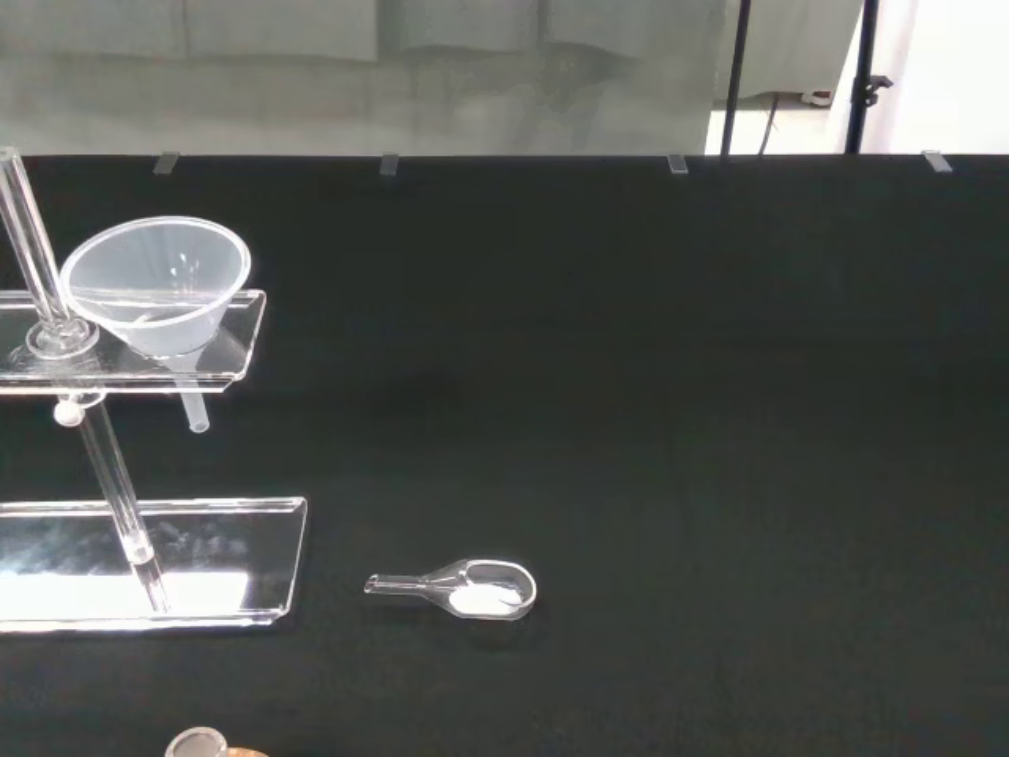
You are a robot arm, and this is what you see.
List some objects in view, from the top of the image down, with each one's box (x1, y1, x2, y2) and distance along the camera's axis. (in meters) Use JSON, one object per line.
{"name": "clear acrylic funnel stand", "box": [0, 148, 307, 632], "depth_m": 0.499}
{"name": "clear plastic funnel", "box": [60, 216, 251, 432], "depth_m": 0.510}
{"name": "clear plastic scoop", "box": [364, 558, 536, 621], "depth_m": 0.605}

